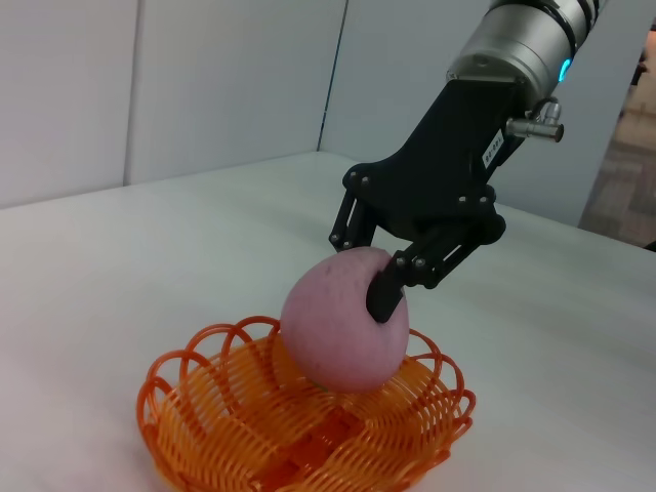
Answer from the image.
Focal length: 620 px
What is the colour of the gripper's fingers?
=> The gripper's fingers are black.
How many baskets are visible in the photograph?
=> There is one basket visible in the photograph.
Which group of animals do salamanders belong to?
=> Salamanders belong to the amphibians.
Please report the distance between the lens and the basket at <206, 420>. Roughly is fine. Reply in plain English.
=> The basket at <206, 420> sits about 28 centimeters away.
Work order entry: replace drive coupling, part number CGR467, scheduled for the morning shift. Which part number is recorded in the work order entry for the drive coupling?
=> CGR467
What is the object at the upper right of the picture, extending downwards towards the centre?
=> A robotic arm with a gripper
